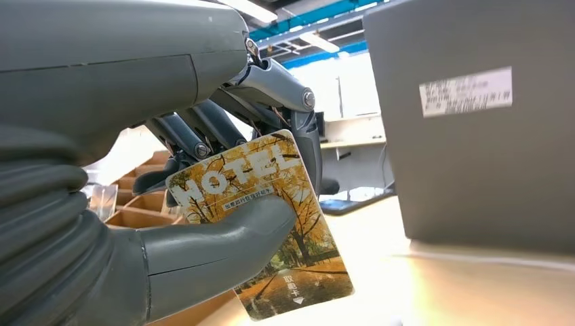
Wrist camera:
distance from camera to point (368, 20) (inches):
10
